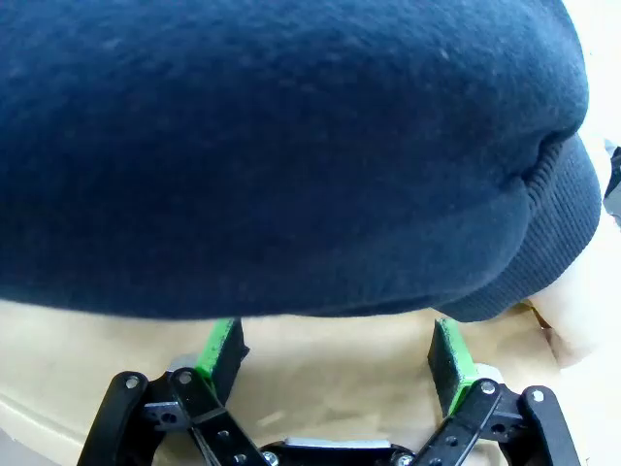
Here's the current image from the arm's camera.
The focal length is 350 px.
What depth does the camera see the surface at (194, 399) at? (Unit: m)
~0.111 m
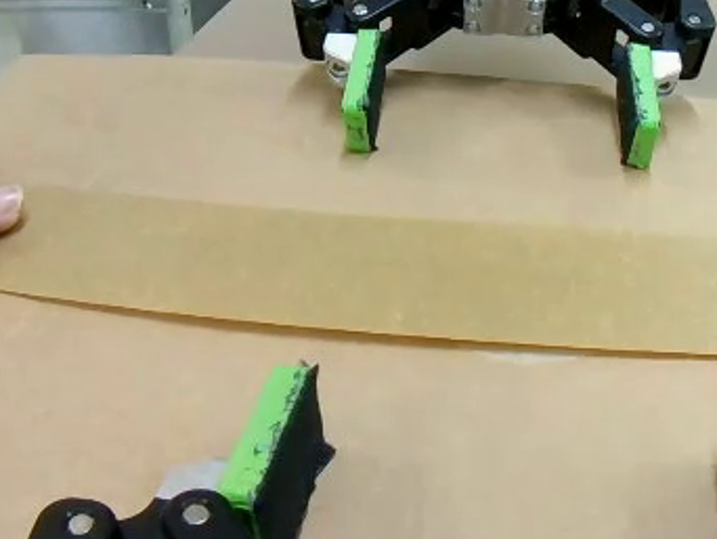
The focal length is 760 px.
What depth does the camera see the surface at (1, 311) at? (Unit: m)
~0.184 m
